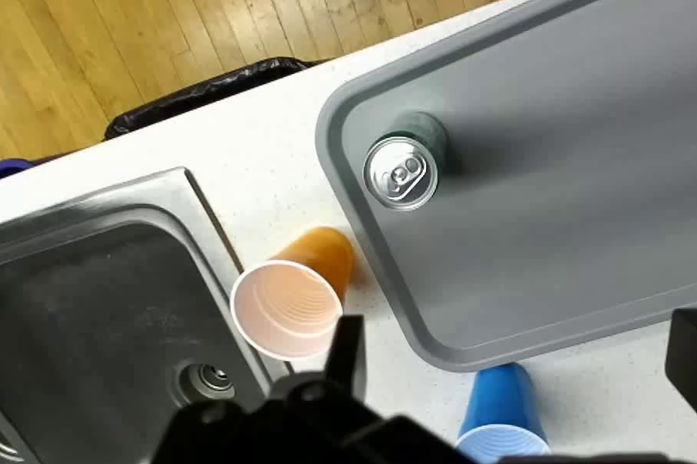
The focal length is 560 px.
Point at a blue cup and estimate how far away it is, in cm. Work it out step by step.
Pixel: (500, 434)
Endpoints: (463, 421), (536, 407)
Size in pixels = √((536 − 463)² + (421 − 407)²) = 74 px
Real size ≈ 6.8 cm
Depth = focal length × real size ÷ size in pixels = 560 × 6.8 ÷ 74 = 51.5 cm
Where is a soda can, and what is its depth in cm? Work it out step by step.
Pixel: (404, 160)
Endpoints: (369, 150), (440, 170)
Size in pixels = √((440 − 369)² + (170 − 150)²) = 74 px
Real size ≈ 5.2 cm
Depth = focal length × real size ÷ size in pixels = 560 × 5.2 ÷ 74 = 39.4 cm
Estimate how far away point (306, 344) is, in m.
0.48
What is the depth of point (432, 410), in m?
0.62
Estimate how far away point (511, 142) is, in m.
0.48
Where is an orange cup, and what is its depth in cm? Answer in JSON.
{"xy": [287, 291], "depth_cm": 52.2}
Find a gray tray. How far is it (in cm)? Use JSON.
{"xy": [654, 189], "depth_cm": 48.5}
